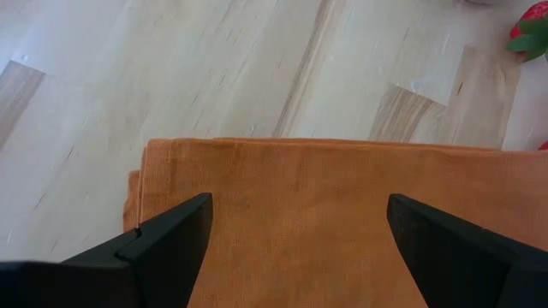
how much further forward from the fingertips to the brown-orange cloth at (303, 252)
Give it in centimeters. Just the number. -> 3.2
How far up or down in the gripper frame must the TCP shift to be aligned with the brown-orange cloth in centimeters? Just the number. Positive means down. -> 4.9
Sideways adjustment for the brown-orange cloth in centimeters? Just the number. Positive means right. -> 0.5
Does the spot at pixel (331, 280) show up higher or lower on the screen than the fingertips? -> lower
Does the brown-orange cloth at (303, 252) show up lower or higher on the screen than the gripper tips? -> lower
